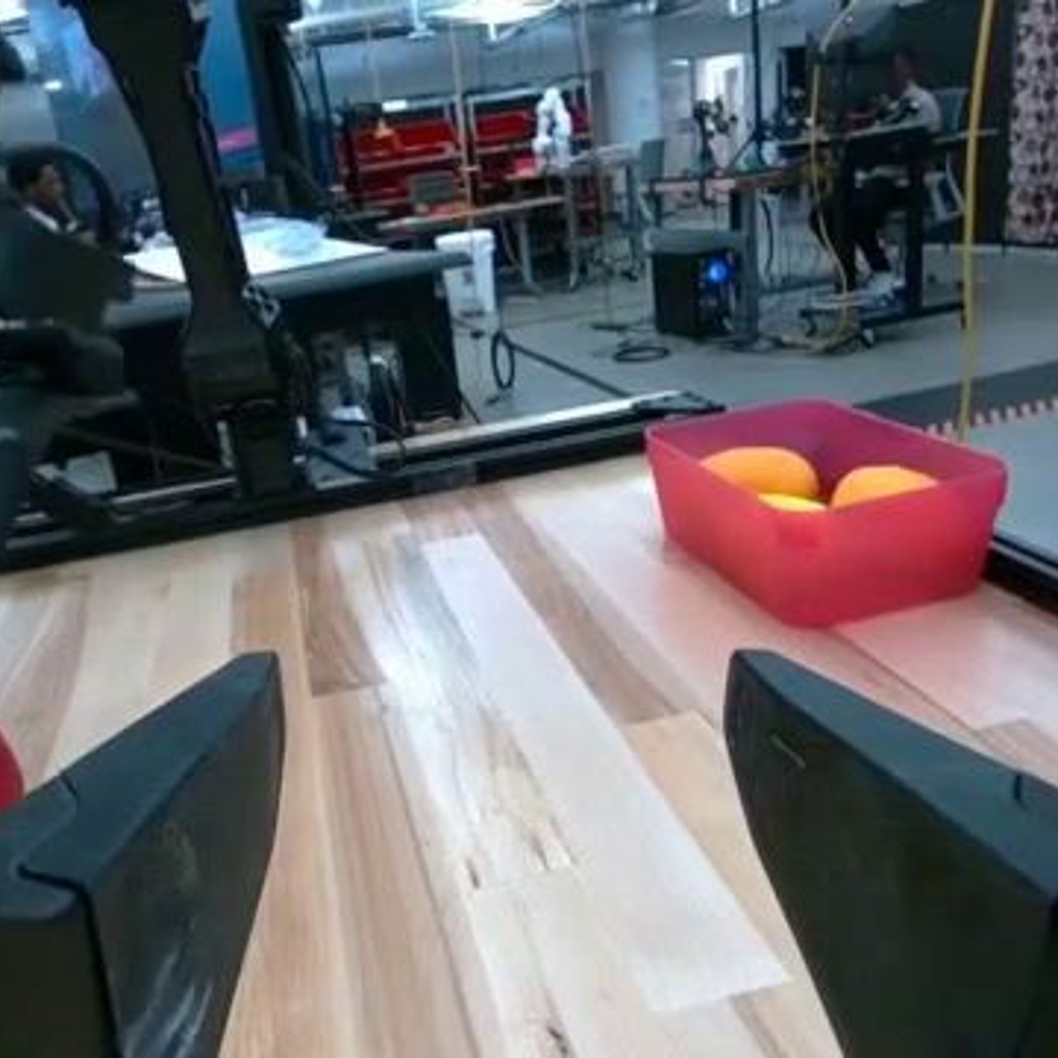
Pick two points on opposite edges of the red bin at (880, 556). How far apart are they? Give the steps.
Actual size: about 18.7 cm
Edges: (670, 539), (1005, 478)
Size in the image = sqrt((1005 - 670)^2 + (539 - 478)^2) = 341 px
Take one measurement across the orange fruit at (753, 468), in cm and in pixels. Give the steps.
Actual size: about 6.6 cm
Edges: (703, 462), (814, 476)
Size in the image = sqrt((814 - 703)^2 + (476 - 462)^2) = 112 px
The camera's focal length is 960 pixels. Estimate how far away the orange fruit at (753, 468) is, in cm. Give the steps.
Distance from the camera = focal length * actual size / size in the image = 960 * 6.6 / 112 = 56.6 cm
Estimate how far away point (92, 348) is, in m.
0.41
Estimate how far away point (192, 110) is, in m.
0.61
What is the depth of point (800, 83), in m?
4.29
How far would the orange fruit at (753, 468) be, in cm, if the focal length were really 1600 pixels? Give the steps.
Distance from the camera = focal length * actual size / size in the image = 1600 * 6.6 / 112 = 94.3 cm
